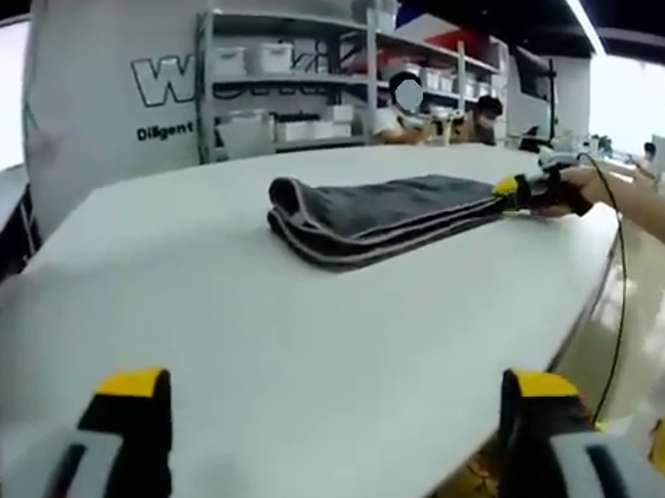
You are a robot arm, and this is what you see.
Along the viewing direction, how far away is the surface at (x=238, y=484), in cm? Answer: 11.2 cm
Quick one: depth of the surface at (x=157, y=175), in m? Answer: 0.973 m
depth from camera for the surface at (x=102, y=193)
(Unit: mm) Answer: 805 mm
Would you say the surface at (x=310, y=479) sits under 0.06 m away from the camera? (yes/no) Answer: No
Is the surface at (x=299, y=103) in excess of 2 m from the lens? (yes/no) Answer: Yes
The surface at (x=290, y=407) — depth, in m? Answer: 0.161 m
